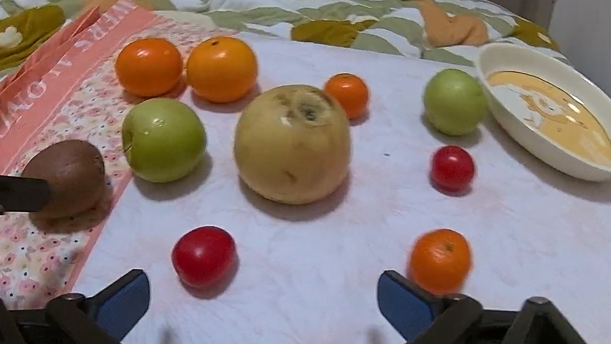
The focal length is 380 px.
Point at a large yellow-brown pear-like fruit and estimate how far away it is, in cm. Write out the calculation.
Pixel: (291, 146)
Opposite edges: (292, 85), (292, 203)
Size in pixels = 203 - 85 = 118 px
Real size ~ 6.8 cm
Depth = focal length * real size / size in pixels = 380 * 6.8 / 118 = 21.9 cm
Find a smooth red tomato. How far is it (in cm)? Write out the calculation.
Pixel: (203, 256)
Opposite edges: (175, 271), (234, 241)
Size in pixels = sqrt((234 - 175)**2 + (271 - 241)**2) = 66 px
Real size ~ 3.4 cm
Depth = focal length * real size / size in pixels = 380 * 3.4 / 66 = 19.6 cm
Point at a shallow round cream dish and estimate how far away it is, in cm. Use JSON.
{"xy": [541, 100], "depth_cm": 31.7}
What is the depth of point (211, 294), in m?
0.195
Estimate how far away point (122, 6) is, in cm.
45.1
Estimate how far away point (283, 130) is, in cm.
20.1
